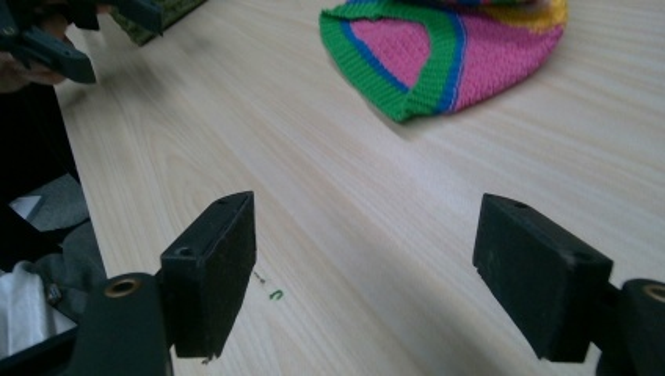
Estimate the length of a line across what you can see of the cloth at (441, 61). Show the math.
Actual size ≈ 12.6 cm
Endpoints: (334, 61), (545, 61)
Size in pixels = 545 - 334 = 211 px
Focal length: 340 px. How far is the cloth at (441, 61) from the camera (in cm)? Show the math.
Depth = focal length · actual size / size in pixels = 340 · 12.6 / 211 = 20.3 cm
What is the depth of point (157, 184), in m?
0.239
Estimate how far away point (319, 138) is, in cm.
20.9
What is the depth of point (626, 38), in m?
0.173
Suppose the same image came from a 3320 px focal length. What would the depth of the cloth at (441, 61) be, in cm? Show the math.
Depth = focal length · actual size / size in pixels = 3320 · 12.6 / 211 = 198.3 cm
